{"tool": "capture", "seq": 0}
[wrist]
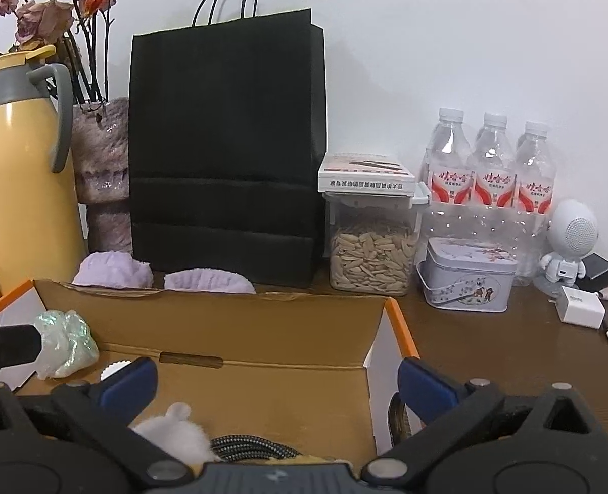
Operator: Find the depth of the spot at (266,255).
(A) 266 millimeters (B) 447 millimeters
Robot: B
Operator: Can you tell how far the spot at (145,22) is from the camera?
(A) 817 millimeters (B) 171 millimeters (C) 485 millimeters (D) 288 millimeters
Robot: C
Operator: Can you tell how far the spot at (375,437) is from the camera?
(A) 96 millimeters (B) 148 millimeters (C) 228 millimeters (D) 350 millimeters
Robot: C
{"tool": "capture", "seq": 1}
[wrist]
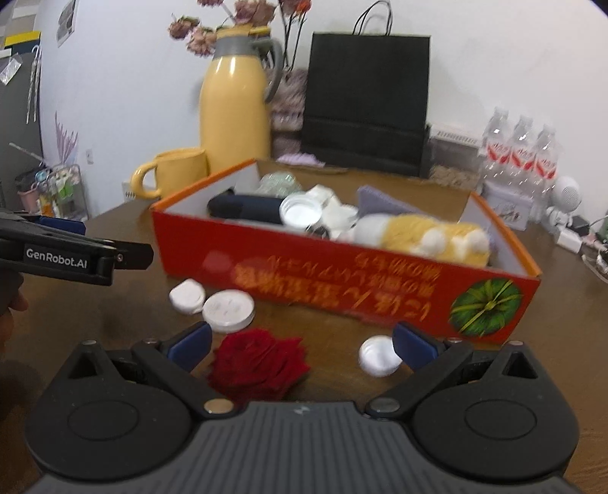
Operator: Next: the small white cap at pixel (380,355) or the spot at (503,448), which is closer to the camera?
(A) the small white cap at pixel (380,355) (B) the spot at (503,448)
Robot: B
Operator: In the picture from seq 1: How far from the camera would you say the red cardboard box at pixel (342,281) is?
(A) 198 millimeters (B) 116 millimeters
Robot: A
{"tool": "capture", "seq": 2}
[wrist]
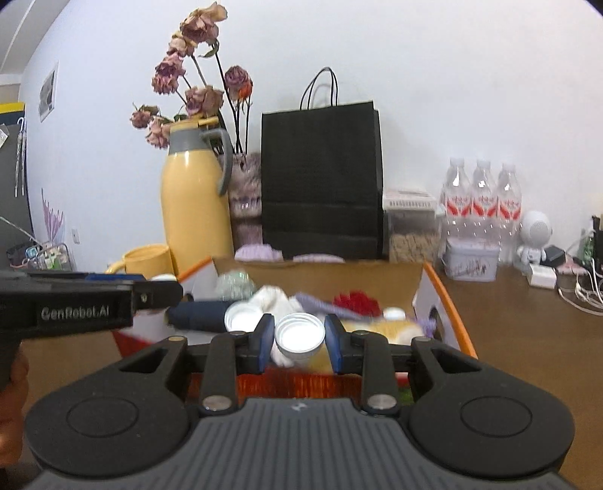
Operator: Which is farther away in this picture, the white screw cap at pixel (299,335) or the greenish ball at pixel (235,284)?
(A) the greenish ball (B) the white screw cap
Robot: A
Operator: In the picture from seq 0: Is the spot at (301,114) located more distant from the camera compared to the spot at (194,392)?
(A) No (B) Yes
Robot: B
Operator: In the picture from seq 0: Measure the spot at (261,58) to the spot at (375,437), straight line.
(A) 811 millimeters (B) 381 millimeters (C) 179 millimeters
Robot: B
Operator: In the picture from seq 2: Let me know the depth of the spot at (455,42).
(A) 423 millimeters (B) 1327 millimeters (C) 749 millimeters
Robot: A
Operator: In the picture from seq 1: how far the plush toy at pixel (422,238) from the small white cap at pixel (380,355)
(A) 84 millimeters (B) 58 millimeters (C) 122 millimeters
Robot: A
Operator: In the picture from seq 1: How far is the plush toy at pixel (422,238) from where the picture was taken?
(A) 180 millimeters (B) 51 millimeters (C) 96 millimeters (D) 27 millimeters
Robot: A
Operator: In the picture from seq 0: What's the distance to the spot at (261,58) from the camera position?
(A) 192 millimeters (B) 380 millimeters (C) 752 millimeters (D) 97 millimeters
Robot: B
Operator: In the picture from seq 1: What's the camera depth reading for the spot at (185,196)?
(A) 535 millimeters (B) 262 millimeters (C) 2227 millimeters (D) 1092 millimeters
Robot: B
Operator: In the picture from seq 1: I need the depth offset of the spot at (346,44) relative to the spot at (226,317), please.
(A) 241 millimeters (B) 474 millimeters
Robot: A
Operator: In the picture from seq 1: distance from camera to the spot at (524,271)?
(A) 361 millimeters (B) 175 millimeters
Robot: B
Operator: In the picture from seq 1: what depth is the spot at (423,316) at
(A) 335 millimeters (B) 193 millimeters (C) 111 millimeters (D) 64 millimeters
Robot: B
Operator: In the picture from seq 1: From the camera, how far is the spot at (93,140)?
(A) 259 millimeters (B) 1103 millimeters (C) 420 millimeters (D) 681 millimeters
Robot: B
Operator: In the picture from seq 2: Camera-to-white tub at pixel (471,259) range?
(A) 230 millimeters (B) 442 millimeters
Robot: B
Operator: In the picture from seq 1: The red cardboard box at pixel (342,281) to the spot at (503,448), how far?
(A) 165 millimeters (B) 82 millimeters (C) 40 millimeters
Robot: A
